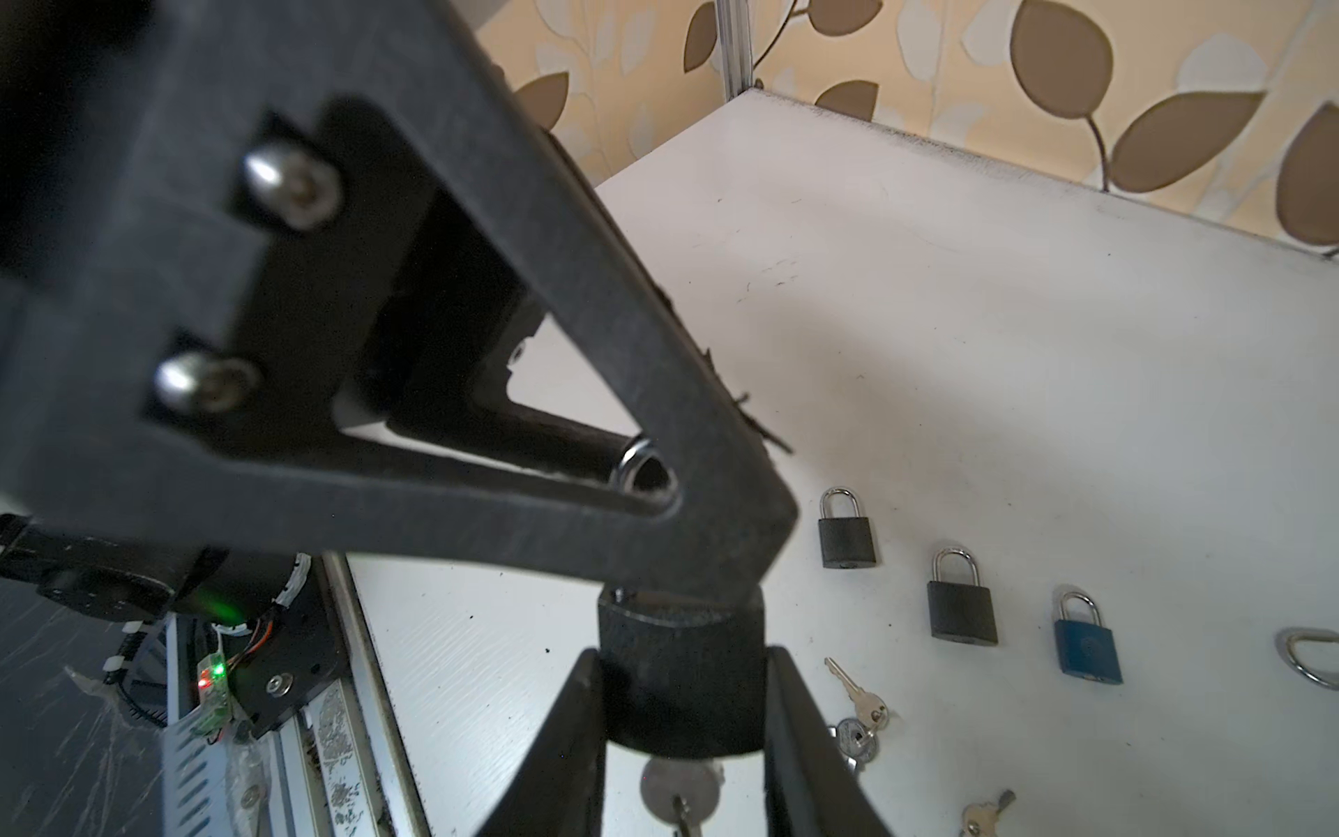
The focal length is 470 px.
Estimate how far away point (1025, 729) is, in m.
0.24
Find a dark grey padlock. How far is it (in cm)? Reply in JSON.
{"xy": [844, 533], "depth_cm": 29.9}
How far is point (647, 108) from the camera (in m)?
0.69
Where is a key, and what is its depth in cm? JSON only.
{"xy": [872, 713], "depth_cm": 25.3}
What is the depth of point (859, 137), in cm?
58.1
